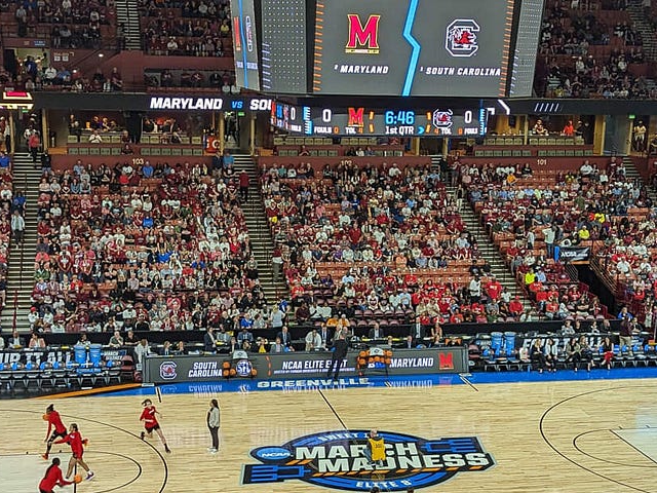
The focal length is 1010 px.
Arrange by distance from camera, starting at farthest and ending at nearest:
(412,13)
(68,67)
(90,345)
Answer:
(68,67), (90,345), (412,13)

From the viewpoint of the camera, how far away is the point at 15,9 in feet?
133

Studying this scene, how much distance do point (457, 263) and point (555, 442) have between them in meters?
12.0

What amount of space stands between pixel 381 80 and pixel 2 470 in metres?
10.6

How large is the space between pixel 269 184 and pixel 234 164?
2.25 metres

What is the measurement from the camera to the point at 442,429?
22901 mm

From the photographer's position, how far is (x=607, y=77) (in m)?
40.9

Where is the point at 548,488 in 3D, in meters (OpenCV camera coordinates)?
(4.20, 4.61, 19.30)

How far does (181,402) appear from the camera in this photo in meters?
25.0

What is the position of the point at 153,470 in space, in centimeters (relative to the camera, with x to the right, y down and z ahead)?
(-346, 443, 2002)

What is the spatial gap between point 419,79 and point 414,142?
22344 mm

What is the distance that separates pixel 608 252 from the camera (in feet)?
114

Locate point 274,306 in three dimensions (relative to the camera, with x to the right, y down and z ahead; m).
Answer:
(-1.60, 1.79, 30.18)

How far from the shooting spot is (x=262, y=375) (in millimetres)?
27144

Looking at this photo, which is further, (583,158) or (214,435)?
(583,158)

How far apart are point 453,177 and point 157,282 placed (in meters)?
13.6

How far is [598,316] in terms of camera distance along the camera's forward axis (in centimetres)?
3123

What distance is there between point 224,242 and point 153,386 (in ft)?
25.6

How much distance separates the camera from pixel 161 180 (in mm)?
36669

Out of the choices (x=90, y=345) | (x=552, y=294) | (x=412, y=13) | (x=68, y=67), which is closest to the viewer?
(x=412, y=13)

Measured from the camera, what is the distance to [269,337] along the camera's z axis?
95.9ft

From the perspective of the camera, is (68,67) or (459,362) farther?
(68,67)
